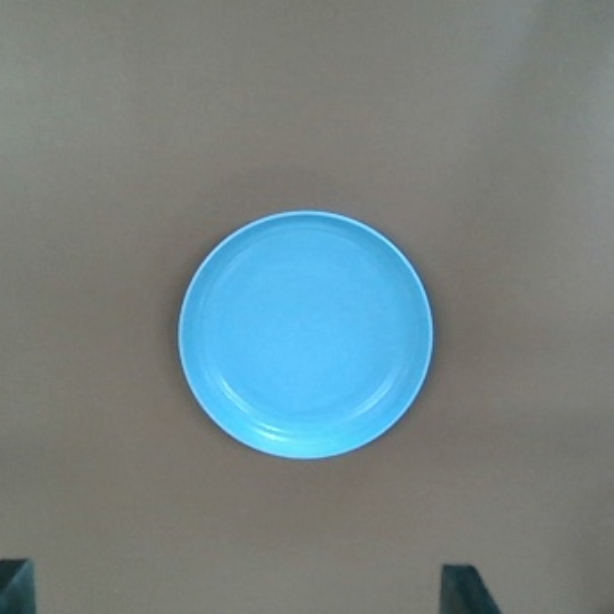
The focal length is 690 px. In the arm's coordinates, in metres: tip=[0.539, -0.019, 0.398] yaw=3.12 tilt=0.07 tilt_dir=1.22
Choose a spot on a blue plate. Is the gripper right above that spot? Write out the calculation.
Blue plate: pixel (303, 337)
Spot straight below the gripper: (282, 314)
Error right in the picture ~ 0.017 m
Error up in the picture ~ -0.019 m
Picture right, in the arm's axes = (cos(yaw), sin(yaw)) = (cos(3.12), sin(3.12)) = (-1.000, 0.022)
Picture up, in the arm's axes = (-sin(yaw), cos(yaw)) = (-0.022, -1.000)
Move = error right * picture right + error up * picture up = 0.017 * (-1.000, 0.022) + (-0.019) * (-0.022, -1.000) = (-0.017, 0.019) m
Goal = tip + move = (0.539, -0.019) + (-0.017, 0.019) = (0.522, 0.000) m
Distance to move = sqrt((-0.017)**2 + 0.019**2) = 0.025 m
Lined up (within 0.02 m)? 0.025 >= 0.02, so no
